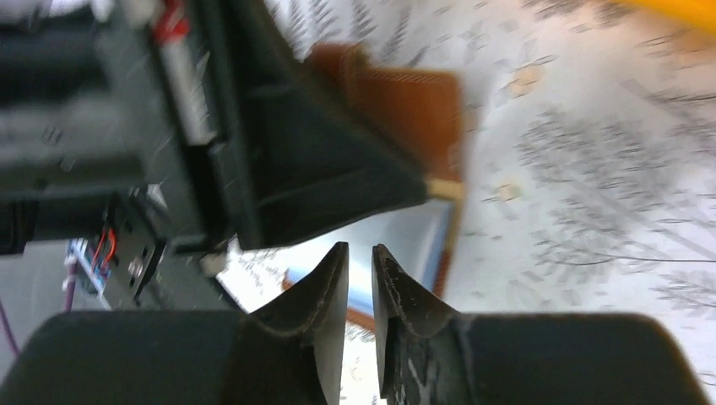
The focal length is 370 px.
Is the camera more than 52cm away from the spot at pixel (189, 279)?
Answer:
nope
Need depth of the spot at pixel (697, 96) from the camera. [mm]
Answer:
~146mm
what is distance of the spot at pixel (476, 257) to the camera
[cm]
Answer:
~19.0cm
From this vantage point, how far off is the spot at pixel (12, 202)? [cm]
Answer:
~28.1cm
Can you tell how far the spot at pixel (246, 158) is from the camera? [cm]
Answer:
~11.7cm
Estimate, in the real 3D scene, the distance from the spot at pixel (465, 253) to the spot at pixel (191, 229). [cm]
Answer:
~13.4cm
